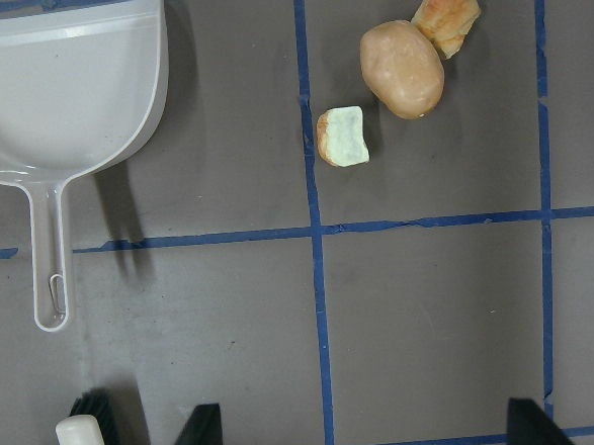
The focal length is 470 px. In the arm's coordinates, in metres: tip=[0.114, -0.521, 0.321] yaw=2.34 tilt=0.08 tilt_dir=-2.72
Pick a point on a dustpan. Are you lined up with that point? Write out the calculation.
Dustpan: at (84, 71)
Where the gripper would land: (330, 287)
Error right in the image ≈ -0.234 m
Error up in the image ≈ 0.218 m
Image right, in the arm's axes = (cos(yaw), sin(yaw)) = (cos(2.34), sin(2.34)) = (-0.696, 0.718)
Image up, in the arm's axes = (-sin(yaw), cos(yaw)) = (-0.718, -0.696)
Move = error right × image right + error up × image up = -0.234 × (-0.696, 0.718) + 0.218 × (-0.718, -0.696) = (0.006, -0.320) m
New position = tip + move = (0.114, -0.521) + (0.006, -0.320) = (0.120, -0.841) m
Distance to move = √(0.006² + (-0.320)²) = 0.320 m
Lined up (within 0.02 m)? 0.320 ≥ 0.02, so no
